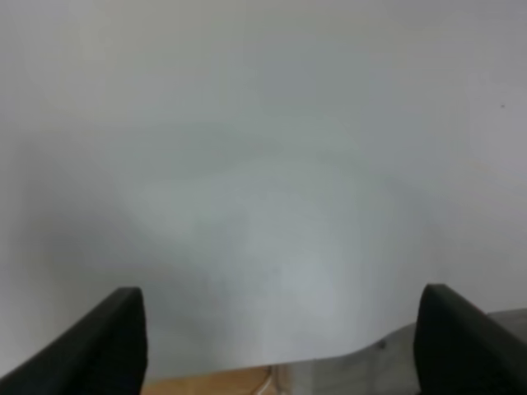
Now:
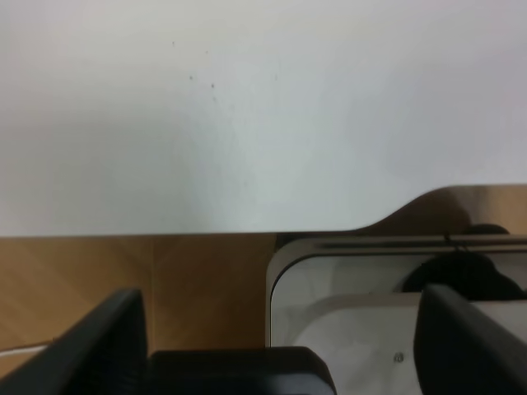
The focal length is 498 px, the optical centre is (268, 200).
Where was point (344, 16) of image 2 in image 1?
[345, 325]
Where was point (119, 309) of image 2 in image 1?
on the gripper
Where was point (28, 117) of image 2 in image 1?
out of view
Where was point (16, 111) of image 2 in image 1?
out of view
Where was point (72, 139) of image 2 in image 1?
out of view
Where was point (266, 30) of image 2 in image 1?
[267, 343]
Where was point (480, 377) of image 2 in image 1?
on the gripper
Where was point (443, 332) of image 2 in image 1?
on the gripper
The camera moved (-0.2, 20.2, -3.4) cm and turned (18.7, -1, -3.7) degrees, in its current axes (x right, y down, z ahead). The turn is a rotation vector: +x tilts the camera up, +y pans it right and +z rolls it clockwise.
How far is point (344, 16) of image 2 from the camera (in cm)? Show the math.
Same point in image 1: (345, 325)
Lens distortion: small
Without the rotation = (345, 325) rotated by (-18.7, 1, 3.7) degrees = (351, 528)
Parallax in y = 528 − 16 = 512 px
Pixels from centre = 528 − 200 = 328 px
Depth = (focal length × move down − pixels from centre × move ahead) ÷ parallax = (498 × 20.2 − 328 × (-3.4)) ÷ 512 = (10059.6 − (-1115.2)) ÷ 512 = 11174.8 ÷ 512 = 21.8 cm
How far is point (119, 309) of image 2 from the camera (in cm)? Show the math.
Same point in image 1: it moves with the camera, so can't triangulate
Depth ≈ 10.7 cm
